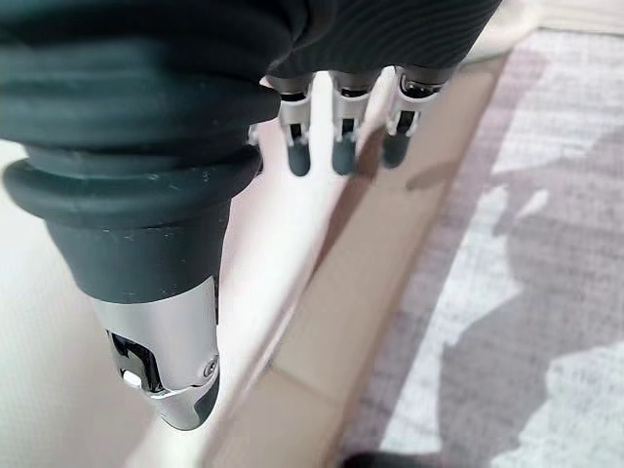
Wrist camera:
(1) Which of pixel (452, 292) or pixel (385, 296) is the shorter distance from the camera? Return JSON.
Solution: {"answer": "pixel (385, 296)"}
